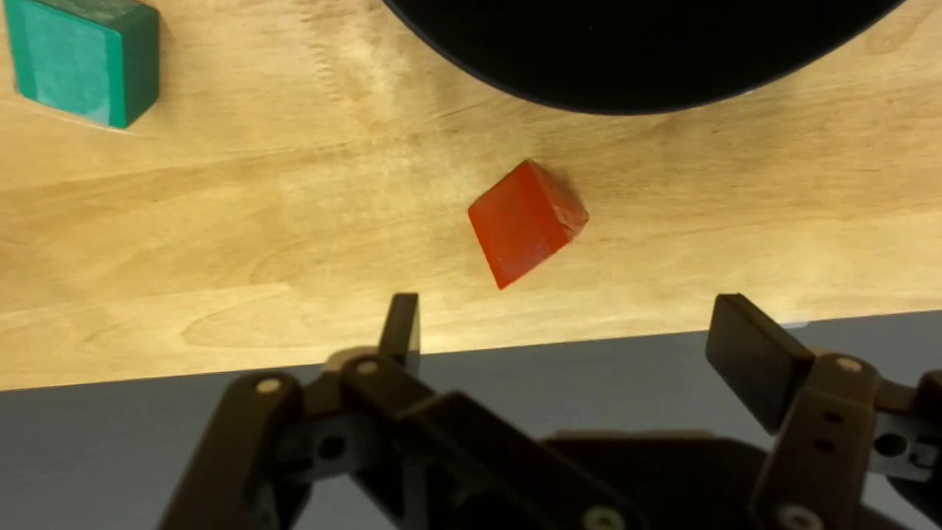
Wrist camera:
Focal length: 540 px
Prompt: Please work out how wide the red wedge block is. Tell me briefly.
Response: Somewhere near 1.9 in.

